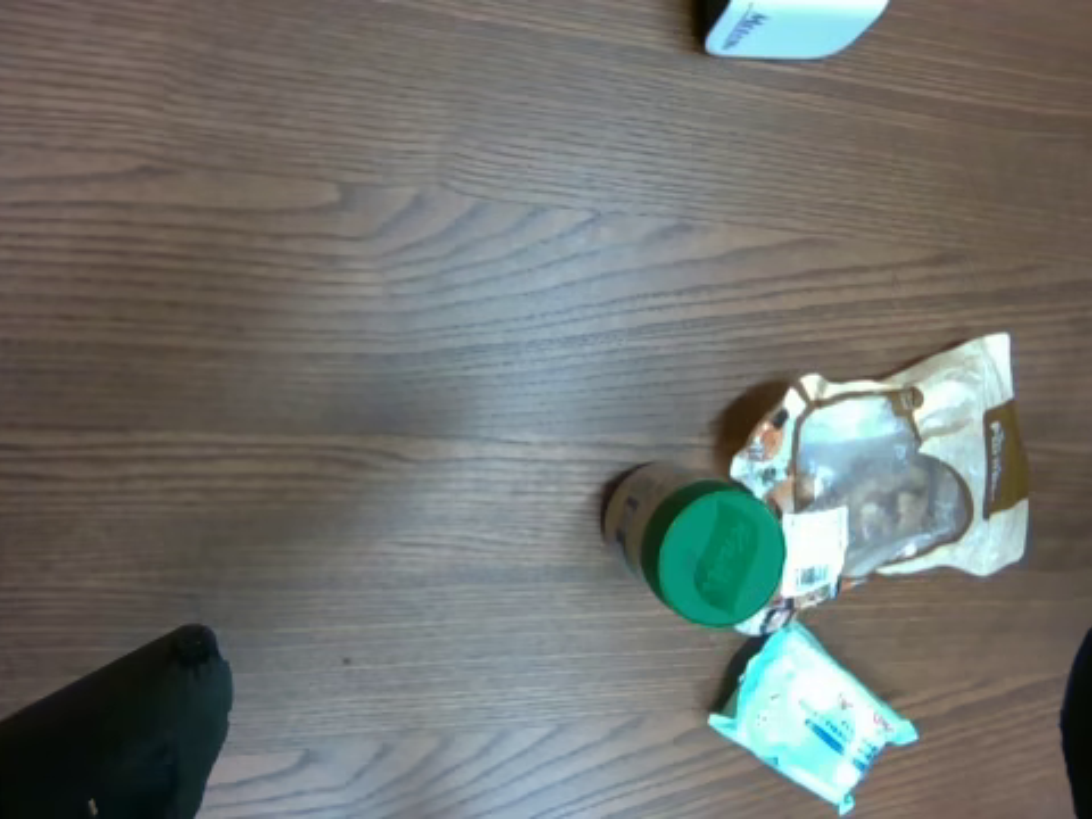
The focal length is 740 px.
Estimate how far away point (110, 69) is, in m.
0.324
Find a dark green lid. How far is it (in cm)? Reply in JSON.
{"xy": [715, 553], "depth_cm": 33.8}
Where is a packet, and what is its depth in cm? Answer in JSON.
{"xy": [806, 717], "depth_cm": 43.5}
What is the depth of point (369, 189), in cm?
36.0
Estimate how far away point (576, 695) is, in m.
0.414
